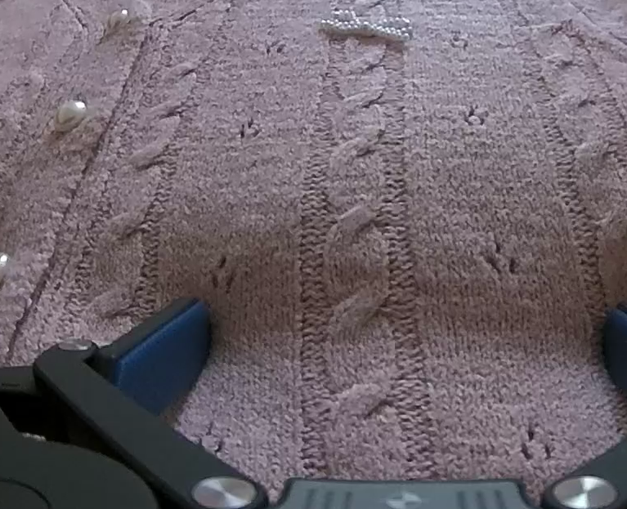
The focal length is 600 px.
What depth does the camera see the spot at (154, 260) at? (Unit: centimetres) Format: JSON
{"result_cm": 16.3}
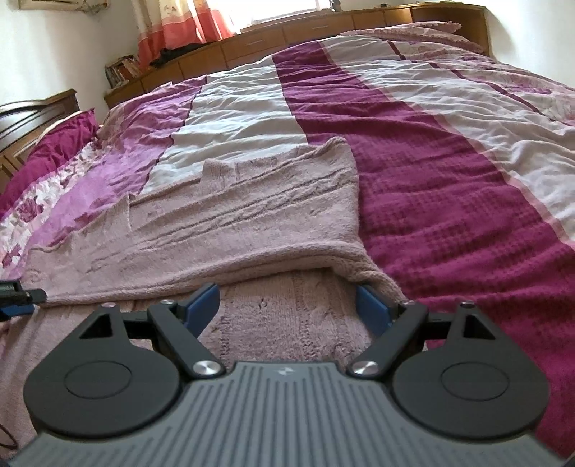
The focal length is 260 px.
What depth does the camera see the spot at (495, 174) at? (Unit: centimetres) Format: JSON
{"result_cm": 19.9}
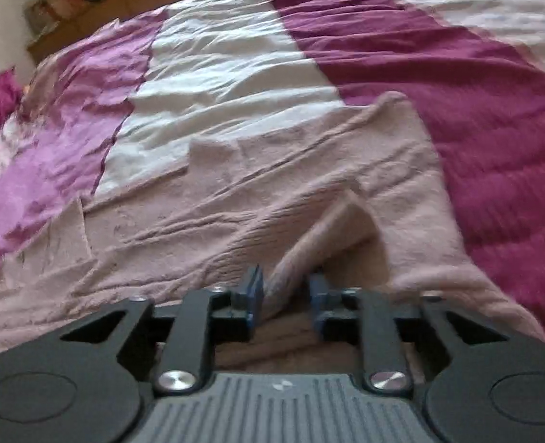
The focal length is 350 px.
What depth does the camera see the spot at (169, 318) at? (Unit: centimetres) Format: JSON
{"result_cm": 8.7}
